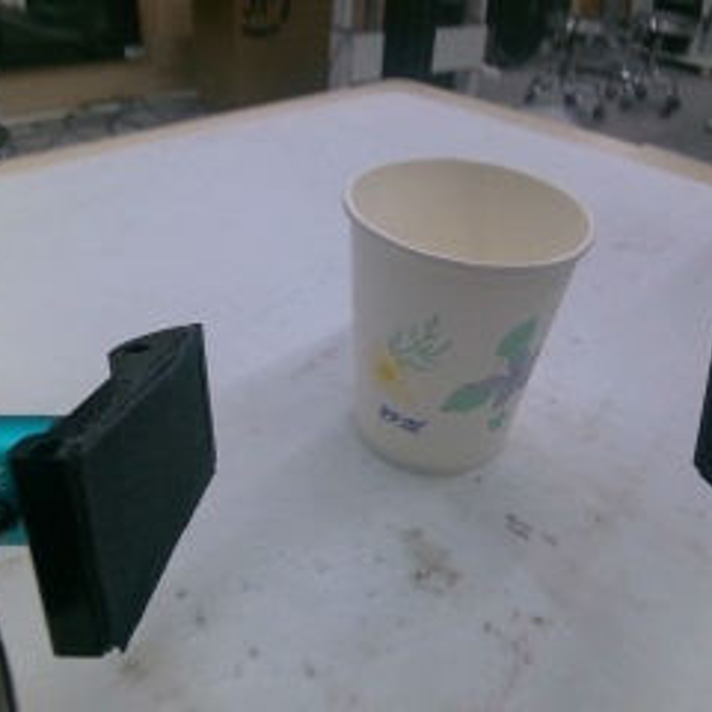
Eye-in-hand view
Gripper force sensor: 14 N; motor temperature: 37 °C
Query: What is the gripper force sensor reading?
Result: The gripper force sensor reads 14 N.
Query: Does the flowered cup at pixel (467,333) fit in 11 cm of space side to side? Yes or no?
Result: Yes
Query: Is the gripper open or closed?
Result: The gripper is open.
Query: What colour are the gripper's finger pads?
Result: The gripper's finger pads are black.
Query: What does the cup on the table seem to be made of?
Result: Paper
Query: how big is the flowered cup at pixel (467,333) lengthwise
(in centimetres)
Result: 9.7
